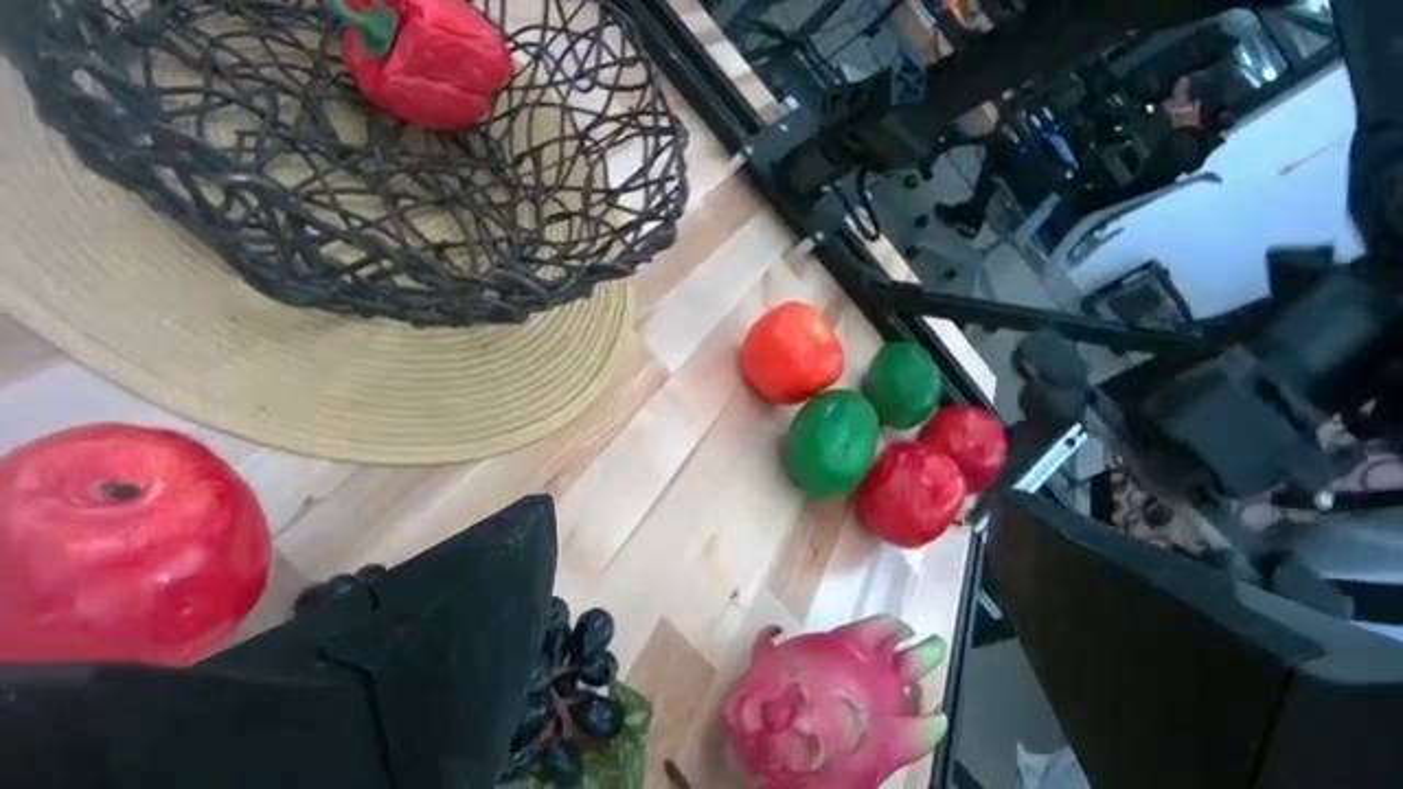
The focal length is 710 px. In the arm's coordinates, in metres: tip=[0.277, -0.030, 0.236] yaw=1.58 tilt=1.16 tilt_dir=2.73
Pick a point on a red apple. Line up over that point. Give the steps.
Red apple: at (134, 527)
Spot straight below the gripper: (272, 758)
Offset right in the image ≈ -0.073 m
Offset up in the image ≈ 0.041 m
Image right, in the arm's axes = (cos(yaw), sin(yaw)) = (cos(1.58), sin(1.58)) = (-0.009, 1.000)
Image up, in the arm's axes = (-sin(yaw), cos(yaw)) = (-1.000, -0.009)
Move = offset right * image right + offset up * image up = -0.073 * (-0.009, 1.000) + 0.041 * (-1.000, -0.009) = (-0.040, -0.073) m
Target = tip + move = (0.277, -0.030) + (-0.040, -0.073) = (0.237, -0.103) m
Length of the move = sqrt((-0.040)^2 + (-0.073)^2) = 0.083 m
Lined up to begin with (within 0.02 m)? 0.083 >= 0.02, so no
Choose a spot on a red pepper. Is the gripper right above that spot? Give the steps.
Red pepper: at (426, 55)
Spot straight below the gripper: (272, 758)
Offset right in the image ≈ -0.057 m (measured parallel to the ground, though from here the point appears right of the landing spot)
Offset up in the image ≈ 0.326 m
Image right, in the arm's axes = (cos(yaw), sin(yaw)) = (cos(1.58), sin(1.58)) = (-0.009, 1.000)
Image up, in the arm's axes = (-sin(yaw), cos(yaw)) = (-1.000, -0.009)
Move = offset right * image right + offset up * image up = -0.057 * (-0.009, 1.000) + 0.326 * (-1.000, -0.009) = (-0.325, -0.060) m
Target = tip + move = (0.277, -0.030) + (-0.325, -0.060) = (-0.048, -0.090) m
Length of the move = sqrt((-0.325)^2 + (-0.060)^2) = 0.330 m
Lined up (within 0.02 m)? 0.330 >= 0.02, so no
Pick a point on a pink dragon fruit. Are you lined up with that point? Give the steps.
Pink dragon fruit: at (829, 730)
Spot straight below the gripper: (272, 758)
Offset right in the image ≈ 0.212 m
Offset up in the image ≈ 0.027 m
Image right, in the arm's axes = (cos(yaw), sin(yaw)) = (cos(1.58), sin(1.58)) = (-0.009, 1.000)
Image up, in the arm's axes = (-sin(yaw), cos(yaw)) = (-1.000, -0.009)
Move = offset right * image right + offset up * image up = 0.212 * (-0.009, 1.000) + 0.027 * (-1.000, -0.009) = (-0.029, 0.212) m
Target = tip + move = (0.277, -0.030) + (-0.029, 0.212) = (0.248, 0.182) m
Length of the move = sqrt((-0.029)^2 + 0.212^2) = 0.214 m
Lined up (within 0.02 m)? 0.214 >= 0.02, so no
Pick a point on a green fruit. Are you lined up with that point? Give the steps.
Green fruit: at (829, 441)
Spot straight below the gripper: (272, 758)
Offset right in the image ≈ 0.274 m
Offset up in the image ≈ 0.231 m
Image right, in the arm's axes = (cos(yaw), sin(yaw)) = (cos(1.58), sin(1.58)) = (-0.009, 1.000)
Image up, in the arm's axes = (-sin(yaw), cos(yaw)) = (-1.000, -0.009)
Move = offset right * image right + offset up * image up = 0.274 * (-0.009, 1.000) + 0.231 * (-1.000, -0.009) = (-0.233, 0.272) m
Target = tip + move = (0.277, -0.030) + (-0.233, 0.272) = (0.044, 0.242) m
Length of the move = sqrt((-0.233)^2 + 0.272^2) = 0.358 m
Lined up (within 0.02 m)? 0.358 >= 0.02, so no
